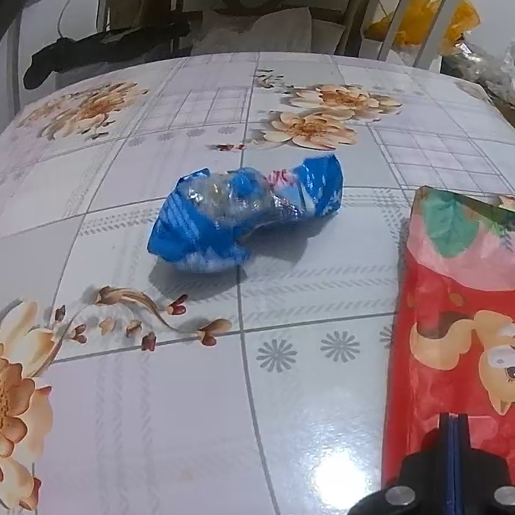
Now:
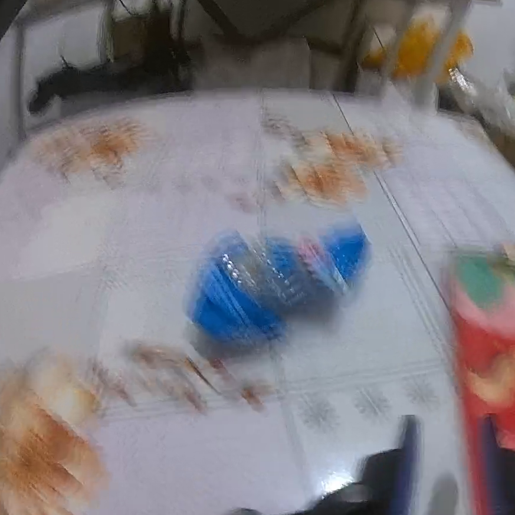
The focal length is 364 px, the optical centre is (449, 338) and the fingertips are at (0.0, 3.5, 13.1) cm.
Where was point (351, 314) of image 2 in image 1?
[326, 253]
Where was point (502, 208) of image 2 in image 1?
[503, 165]
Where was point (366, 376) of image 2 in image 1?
[335, 316]
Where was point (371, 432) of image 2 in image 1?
[335, 375]
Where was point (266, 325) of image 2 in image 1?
[225, 251]
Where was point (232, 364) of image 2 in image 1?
[193, 304]
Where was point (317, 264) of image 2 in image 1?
[285, 189]
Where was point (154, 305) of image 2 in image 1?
[121, 246]
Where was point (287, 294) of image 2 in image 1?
[247, 216]
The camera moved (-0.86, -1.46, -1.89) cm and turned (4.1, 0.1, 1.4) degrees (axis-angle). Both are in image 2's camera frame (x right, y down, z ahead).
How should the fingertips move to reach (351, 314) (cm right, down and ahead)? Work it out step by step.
In image 1: (326, 253)
Lens distortion: too large to triangulate
Depth: about 18.3 cm
Right of the camera: about -5.1 cm
Down from the camera: about -1.3 cm
Offset = (right, down, depth) - fingertips = (-5.1, -1.3, 18.3) - (0.0, 3.5, 13.1) = (-5.1, -4.8, 5.2) cm
Between the fingers? no
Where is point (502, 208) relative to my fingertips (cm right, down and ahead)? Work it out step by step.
In image 1: (503, 165)
Lens distortion: too large to triangulate
Depth: about 32.8 cm
Right of the camera: about 5.1 cm
Down from the camera: about -12.4 cm
Offset = (right, down, depth) - fingertips = (5.1, -12.4, 32.8) - (0.0, 3.5, 13.1) = (5.1, -15.9, 19.7) cm
Between the fingers? no
